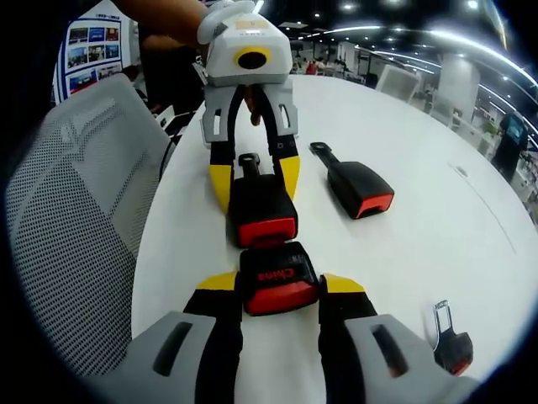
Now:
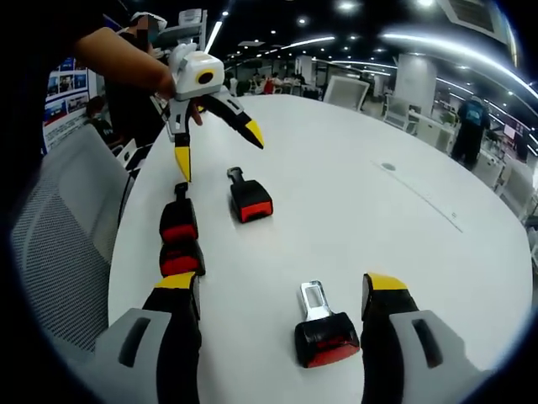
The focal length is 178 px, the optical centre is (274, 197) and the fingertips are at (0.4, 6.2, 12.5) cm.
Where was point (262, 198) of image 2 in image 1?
[383, 188]
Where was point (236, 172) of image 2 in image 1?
[323, 149]
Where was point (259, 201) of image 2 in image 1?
[382, 193]
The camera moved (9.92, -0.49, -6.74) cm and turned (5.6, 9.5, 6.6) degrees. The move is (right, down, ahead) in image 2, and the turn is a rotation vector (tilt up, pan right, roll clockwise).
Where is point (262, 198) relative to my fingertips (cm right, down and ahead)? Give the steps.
Match in image 1: (383, 188)
Lens distortion: too large to triangulate
Depth ~ 24.1 cm
Right of the camera ~ -1.7 cm
Down from the camera ~ 0.0 cm
From the fingertips = (right, down, depth) - fingertips = (-1.7, 0.0, 24.1) - (0.4, 6.2, 12.5) = (-2.1, -6.2, 11.6) cm
Would the fingertips close on that exact spot? no
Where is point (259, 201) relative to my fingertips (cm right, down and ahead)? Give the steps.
Match in image 1: (382, 193)
Lens distortion: too large to triangulate
Depth ~ 23.7 cm
Right of the camera = (x - centre x) * depth / focal length = (259 - 274) * 23.7 / 178 = -2.0 cm
Down from the camera = (y - centre y) * depth / focal length = (201 - 197) * 23.7 / 178 = 0.5 cm
From the fingertips = (right, down, depth) - fingertips = (-2.0, 0.5, 23.7) - (0.4, 6.2, 12.5) = (-2.4, -5.7, 11.2) cm
Would the fingertips close on that exact spot? no
